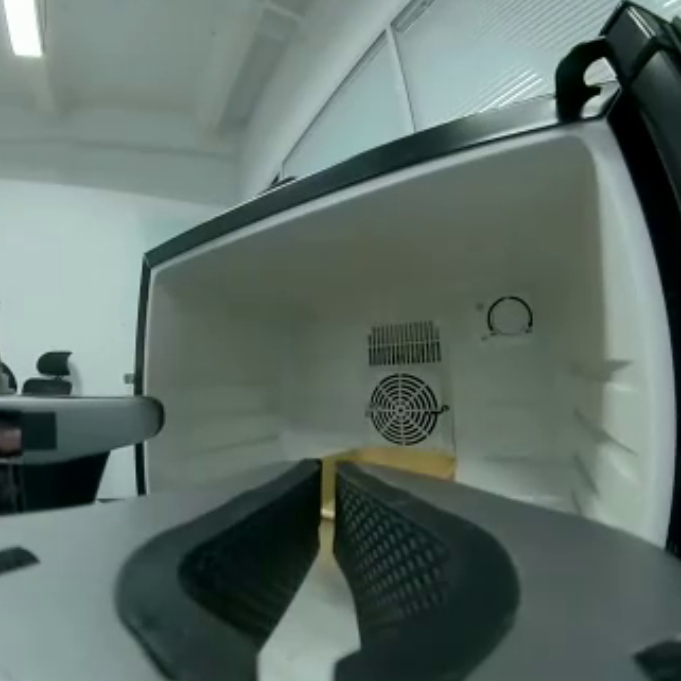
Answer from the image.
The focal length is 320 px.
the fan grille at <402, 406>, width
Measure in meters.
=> 0.084 meters
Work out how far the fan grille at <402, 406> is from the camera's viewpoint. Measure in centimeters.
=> 34.6 centimeters
